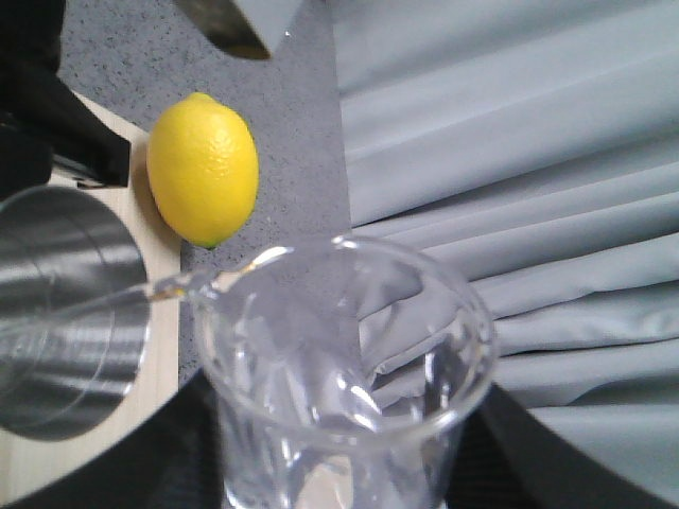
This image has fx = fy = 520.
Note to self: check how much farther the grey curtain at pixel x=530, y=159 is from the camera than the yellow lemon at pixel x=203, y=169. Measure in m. 0.311 m
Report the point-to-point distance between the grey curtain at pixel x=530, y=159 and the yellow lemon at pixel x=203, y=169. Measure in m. 0.427 m
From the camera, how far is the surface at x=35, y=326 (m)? 0.105 m
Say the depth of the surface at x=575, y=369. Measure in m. 0.498 m
